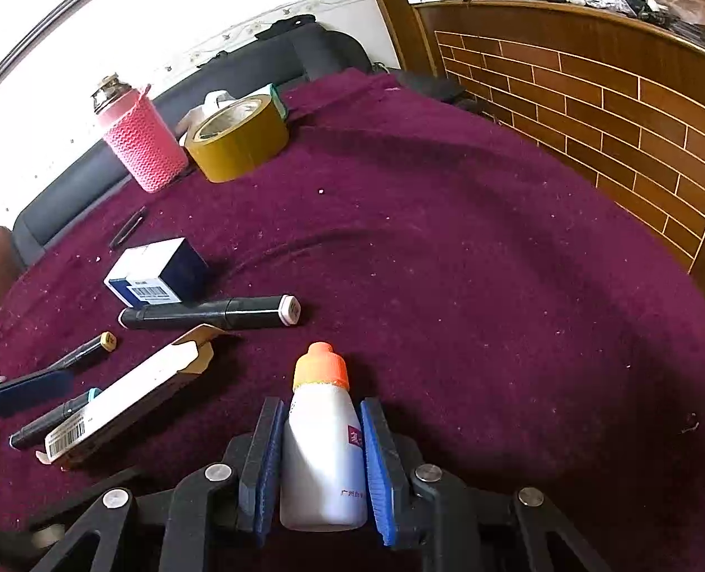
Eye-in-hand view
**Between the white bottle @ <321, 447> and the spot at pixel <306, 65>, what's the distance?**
144.7 cm

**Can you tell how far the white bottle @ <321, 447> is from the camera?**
9.6 cm

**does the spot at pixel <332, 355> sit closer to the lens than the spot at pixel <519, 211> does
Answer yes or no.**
yes

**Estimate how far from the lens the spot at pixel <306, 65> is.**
117.7 cm

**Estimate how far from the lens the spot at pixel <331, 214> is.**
22.0 cm

